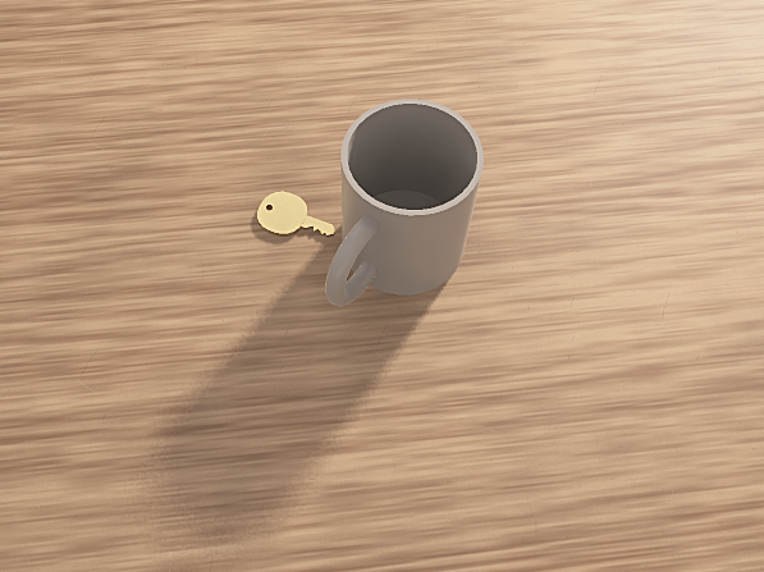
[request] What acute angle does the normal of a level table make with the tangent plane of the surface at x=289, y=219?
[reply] Around 90°.
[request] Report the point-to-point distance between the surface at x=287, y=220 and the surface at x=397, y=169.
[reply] Around 0.069 m.
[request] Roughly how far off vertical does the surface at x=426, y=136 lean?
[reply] Around 0°.
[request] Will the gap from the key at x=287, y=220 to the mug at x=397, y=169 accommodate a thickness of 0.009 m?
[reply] No.
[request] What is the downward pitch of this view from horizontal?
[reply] Around 62°.
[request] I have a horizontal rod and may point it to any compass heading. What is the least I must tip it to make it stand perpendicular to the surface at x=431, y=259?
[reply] Around 0°.
